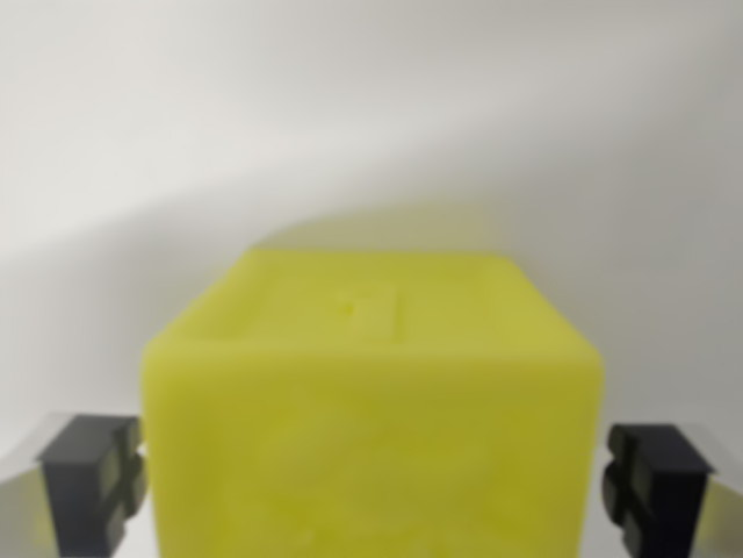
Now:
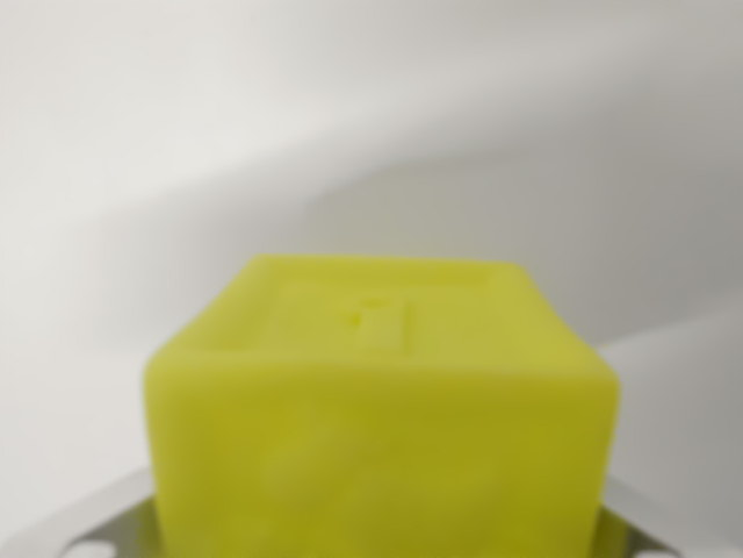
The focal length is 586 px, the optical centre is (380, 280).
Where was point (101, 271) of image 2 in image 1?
[1, 326]
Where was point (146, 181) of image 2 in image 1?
[57, 207]
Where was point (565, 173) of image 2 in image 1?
[630, 196]
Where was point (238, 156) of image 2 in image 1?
[182, 172]
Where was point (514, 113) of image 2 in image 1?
[562, 113]
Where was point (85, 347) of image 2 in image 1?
out of view
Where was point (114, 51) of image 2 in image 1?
[7, 29]
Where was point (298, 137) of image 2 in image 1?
[264, 147]
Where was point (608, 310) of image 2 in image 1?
[681, 377]
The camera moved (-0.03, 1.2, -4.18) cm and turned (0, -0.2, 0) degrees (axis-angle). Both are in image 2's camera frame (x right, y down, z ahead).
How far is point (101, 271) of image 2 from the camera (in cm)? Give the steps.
Match in image 1: (1, 326)
Lens distortion: small
Corrected for the turn = (1, 326) rotated by (0, 0.2, 0) degrees = (4, 326)
Shift in x = 4 - 101 = -97 px
Pixels from centre = 4 - 380 = -376 px
Depth = (focal length × move right - pixels from centre × move ahead) / shift = (586 × (-0.03) - (-376) × (-4.18)) / (-97) = (-17.58 - 1571.68) / (-97) = -1589.26 / (-97) = 16.4 cm
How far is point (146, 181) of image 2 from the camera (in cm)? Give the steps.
Match in image 1: (57, 207)
Lens distortion: small
Corrected for the turn = (57, 207) rotated by (0, 0.2, 0) degrees = (60, 207)
Shift in x = 60 - 146 = -86 px
Pixels from centre = 60 - 380 = -320 px
Depth = (focal length × move right - pixels from centre × move ahead) / shift = (586 × (-0.03) - (-320) × (-4.18)) / (-86) = (-17.58 - 1337.6) / (-86) = -1355.18 / (-86) = 15.8 cm
